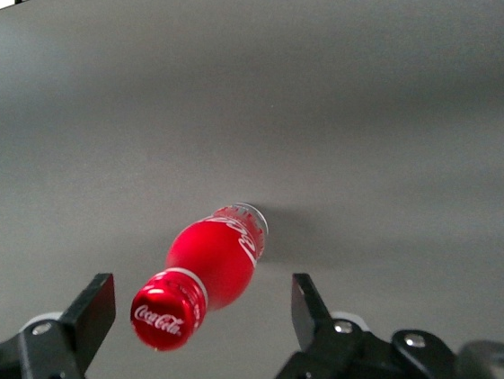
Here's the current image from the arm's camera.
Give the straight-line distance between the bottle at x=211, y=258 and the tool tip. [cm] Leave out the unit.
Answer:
1.2
